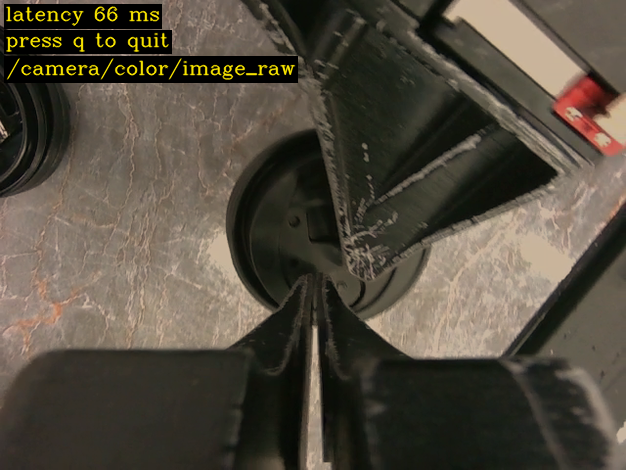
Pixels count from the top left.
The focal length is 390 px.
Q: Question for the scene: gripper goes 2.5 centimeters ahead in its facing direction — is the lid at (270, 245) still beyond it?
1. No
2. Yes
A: 1
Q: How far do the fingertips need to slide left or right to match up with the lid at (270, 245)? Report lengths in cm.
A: left by 1.7 centimeters
